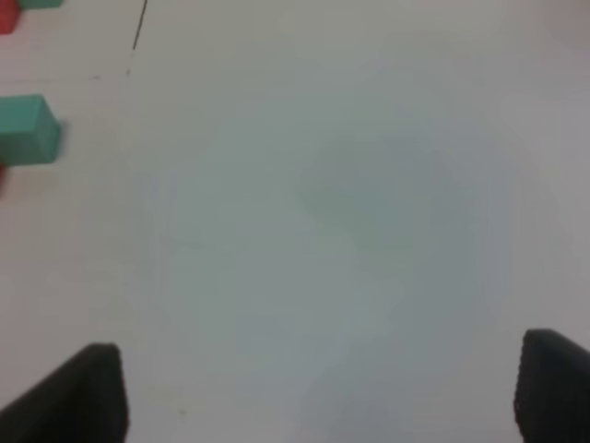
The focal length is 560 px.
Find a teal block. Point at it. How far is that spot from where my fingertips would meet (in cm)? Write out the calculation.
Where the fingertips would meet: at (308, 362), depth ≈ 12.0 cm
Teal block: at (28, 129), depth ≈ 44.0 cm
Forward = object depth − fingertip depth = 44.0 − 12.0 = 32.0 cm
Right of the fingertips ≈ -21.1 cm
Down from the fingertips ≈ -10.2 cm
Straight-line distance = √(forward² + right² + down²) = √(32.0² + (-21.1)² + (-10.2)²) = 39.7 cm
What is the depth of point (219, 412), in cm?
35.0
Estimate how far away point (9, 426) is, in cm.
8.5
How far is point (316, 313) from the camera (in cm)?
38.7
